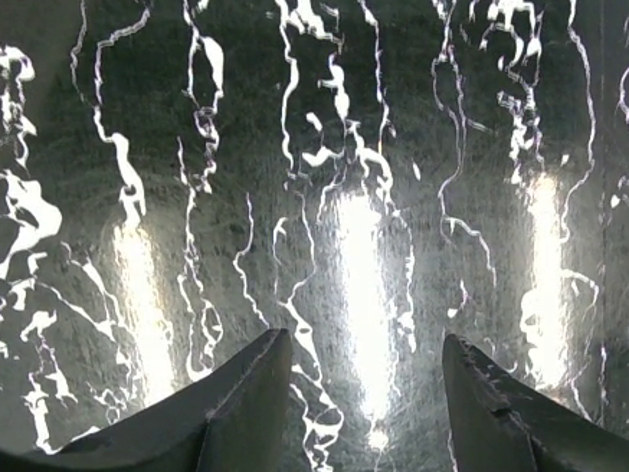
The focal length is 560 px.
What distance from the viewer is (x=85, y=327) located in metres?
0.336

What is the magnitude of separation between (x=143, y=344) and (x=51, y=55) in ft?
0.544

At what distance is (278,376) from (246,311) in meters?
0.217

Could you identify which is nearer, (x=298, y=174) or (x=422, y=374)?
(x=298, y=174)

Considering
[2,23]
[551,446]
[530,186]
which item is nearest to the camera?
[551,446]

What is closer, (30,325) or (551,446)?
(551,446)

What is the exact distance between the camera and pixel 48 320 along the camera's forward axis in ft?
1.092

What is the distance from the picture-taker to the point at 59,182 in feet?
1.068

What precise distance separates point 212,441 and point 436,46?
31.1 cm

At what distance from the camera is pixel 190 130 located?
1.083 ft

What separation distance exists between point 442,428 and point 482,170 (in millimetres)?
175

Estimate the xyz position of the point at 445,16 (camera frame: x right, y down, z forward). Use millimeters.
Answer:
(79, -132, 339)

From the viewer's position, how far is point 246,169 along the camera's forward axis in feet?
1.102

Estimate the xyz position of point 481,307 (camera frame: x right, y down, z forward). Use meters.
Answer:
(0.111, 0.047, 0.363)

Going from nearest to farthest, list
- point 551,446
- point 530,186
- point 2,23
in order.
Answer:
point 551,446, point 2,23, point 530,186

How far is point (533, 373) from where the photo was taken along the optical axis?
37.4cm

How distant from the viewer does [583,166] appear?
0.360m

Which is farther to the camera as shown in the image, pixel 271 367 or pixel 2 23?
pixel 2 23

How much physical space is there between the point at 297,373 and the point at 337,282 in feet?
0.208

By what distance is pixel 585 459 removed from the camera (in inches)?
2.43

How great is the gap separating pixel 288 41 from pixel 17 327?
0.734 feet

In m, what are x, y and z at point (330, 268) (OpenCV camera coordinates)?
(0.010, 0.020, 0.348)

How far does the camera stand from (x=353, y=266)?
0.350 metres
